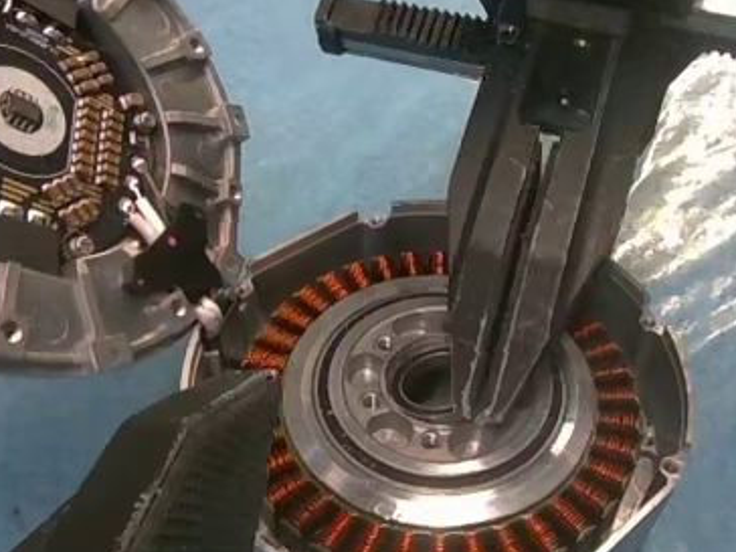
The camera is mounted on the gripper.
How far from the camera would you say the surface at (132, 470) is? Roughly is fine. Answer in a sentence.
The surface at (132, 470) sits about 7 cm away.
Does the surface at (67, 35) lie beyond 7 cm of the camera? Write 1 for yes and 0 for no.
1
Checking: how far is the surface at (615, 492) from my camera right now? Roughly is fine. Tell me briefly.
Close to 13 cm.
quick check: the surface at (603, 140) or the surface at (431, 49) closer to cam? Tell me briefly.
Going with the surface at (603, 140).
